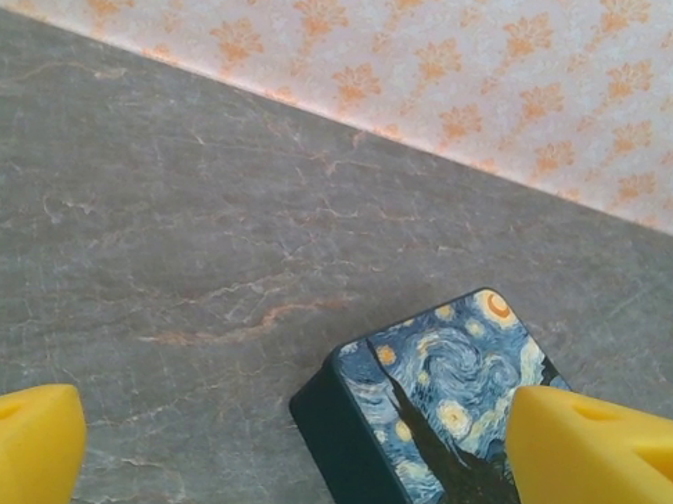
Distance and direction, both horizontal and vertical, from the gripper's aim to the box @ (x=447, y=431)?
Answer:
Right by 0.092 m, down by 0.188 m
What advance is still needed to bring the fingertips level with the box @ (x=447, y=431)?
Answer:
0.167 m
